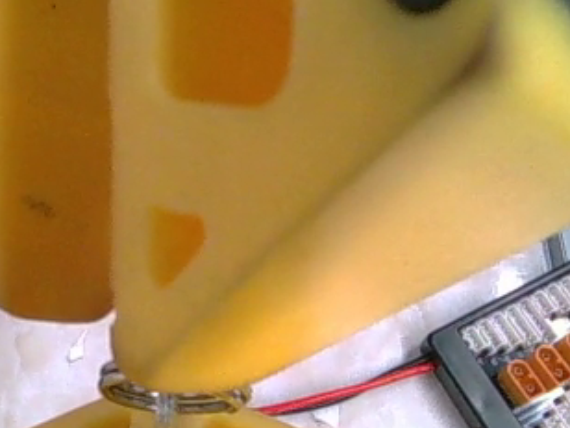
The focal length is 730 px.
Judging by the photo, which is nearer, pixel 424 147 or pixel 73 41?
pixel 424 147

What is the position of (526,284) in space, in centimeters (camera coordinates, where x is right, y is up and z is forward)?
(10.2, -3.0, 33.8)

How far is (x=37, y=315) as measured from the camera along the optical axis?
0.068 m

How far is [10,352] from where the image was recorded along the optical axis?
0.330 metres

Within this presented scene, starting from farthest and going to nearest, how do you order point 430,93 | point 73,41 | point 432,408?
point 432,408 > point 73,41 > point 430,93

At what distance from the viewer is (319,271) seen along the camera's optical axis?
1.87 inches

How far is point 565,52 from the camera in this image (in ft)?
0.129

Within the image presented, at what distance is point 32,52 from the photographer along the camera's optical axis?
0.062 m

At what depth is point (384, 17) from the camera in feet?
0.117

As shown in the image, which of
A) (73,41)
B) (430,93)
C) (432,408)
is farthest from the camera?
(432,408)

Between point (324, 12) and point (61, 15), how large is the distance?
0.035 meters

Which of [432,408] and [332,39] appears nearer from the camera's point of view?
[332,39]

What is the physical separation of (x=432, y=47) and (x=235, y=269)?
0.019 meters

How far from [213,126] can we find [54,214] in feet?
0.097

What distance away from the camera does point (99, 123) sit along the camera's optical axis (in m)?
0.069

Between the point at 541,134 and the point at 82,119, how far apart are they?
1.65 inches

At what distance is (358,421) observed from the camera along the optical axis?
0.327 m

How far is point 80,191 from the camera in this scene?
0.069 metres

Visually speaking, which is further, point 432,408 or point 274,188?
point 432,408

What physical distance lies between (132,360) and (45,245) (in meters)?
0.018

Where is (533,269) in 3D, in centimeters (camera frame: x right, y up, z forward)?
(11.2, -2.5, 35.9)

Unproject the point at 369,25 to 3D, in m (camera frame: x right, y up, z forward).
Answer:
(0.004, 0.009, 0.036)
